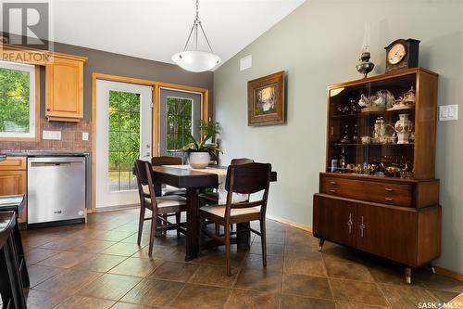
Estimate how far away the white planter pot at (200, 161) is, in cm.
303.9
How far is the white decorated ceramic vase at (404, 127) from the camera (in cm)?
238.3
